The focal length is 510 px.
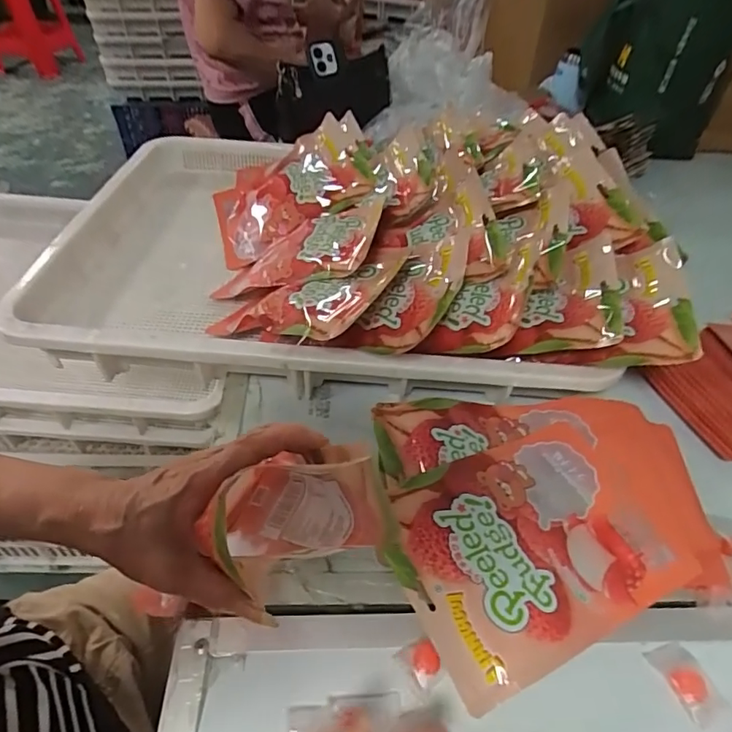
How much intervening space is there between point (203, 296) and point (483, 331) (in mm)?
336

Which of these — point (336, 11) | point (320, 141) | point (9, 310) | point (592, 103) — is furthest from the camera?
point (336, 11)

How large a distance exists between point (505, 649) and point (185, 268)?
1.828 feet

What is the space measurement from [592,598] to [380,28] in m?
1.731

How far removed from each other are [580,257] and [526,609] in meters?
0.362

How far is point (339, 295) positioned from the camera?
0.492m

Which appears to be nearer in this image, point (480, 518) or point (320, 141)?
point (480, 518)

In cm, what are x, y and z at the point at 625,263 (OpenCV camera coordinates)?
(27.5, -10.7, 55.1)

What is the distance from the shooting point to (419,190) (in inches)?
23.47

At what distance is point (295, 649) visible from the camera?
1.169 ft

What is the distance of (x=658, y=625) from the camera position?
37.6 centimetres

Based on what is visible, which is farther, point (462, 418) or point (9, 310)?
point (9, 310)

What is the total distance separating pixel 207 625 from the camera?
362 mm

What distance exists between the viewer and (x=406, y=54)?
94.6 centimetres

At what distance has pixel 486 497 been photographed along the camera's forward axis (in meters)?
0.394

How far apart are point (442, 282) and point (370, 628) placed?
313mm

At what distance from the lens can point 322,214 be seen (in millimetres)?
627

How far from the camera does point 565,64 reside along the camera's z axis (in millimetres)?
1048

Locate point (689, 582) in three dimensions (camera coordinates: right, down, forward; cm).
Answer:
(24.4, 16.3, 37.8)

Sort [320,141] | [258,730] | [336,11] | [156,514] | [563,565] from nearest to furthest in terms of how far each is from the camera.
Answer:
[156,514]
[258,730]
[563,565]
[320,141]
[336,11]

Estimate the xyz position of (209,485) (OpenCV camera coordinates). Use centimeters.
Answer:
(-8.3, 6.4, 26.5)

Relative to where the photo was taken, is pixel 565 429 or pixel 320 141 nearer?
pixel 565 429

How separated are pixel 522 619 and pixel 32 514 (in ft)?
1.027
